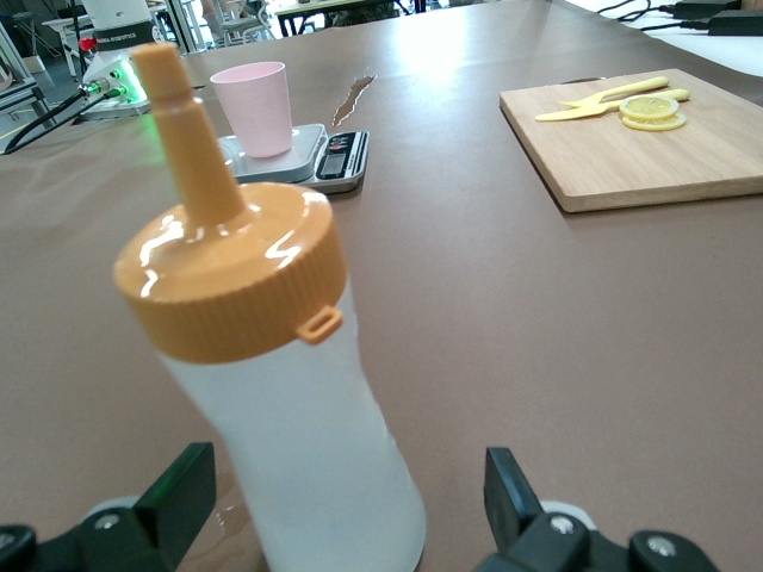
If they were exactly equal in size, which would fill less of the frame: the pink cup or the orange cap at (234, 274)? the pink cup
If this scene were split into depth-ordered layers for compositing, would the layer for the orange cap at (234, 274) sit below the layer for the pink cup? no
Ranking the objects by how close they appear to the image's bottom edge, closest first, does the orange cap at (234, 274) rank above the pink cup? yes
